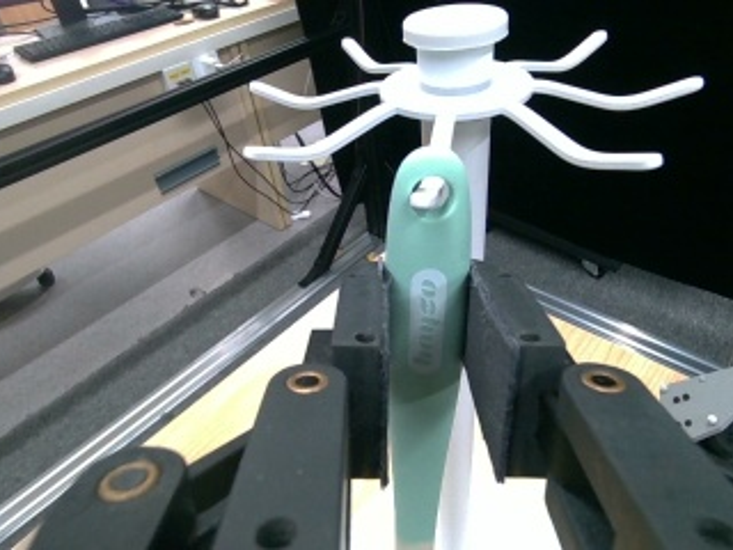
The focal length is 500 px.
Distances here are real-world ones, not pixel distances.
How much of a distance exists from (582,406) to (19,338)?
1832 mm

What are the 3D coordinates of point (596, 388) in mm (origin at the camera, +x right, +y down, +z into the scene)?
(32, 16, 68)

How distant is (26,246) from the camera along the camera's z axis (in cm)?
122.7

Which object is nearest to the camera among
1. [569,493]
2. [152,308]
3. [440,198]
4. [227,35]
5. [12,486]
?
[569,493]

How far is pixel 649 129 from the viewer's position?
1.092 m

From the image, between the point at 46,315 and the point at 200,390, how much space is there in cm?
67.5

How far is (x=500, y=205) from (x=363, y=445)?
1537mm

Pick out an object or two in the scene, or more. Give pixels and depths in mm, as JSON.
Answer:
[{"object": "handle", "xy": [427, 344], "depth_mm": 117}]

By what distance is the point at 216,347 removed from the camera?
4.661ft

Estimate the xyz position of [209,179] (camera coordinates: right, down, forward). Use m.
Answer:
(-0.614, -0.373, 1.949)

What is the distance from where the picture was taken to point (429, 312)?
0.111 metres

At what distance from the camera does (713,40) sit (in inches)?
35.64

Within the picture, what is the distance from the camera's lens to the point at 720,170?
41.28 inches

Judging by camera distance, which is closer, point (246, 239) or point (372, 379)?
point (372, 379)

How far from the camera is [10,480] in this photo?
118.2 cm

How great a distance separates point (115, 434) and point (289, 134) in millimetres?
1048

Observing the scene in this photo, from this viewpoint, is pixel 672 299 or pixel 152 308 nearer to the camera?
pixel 672 299

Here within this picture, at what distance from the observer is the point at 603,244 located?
1379mm
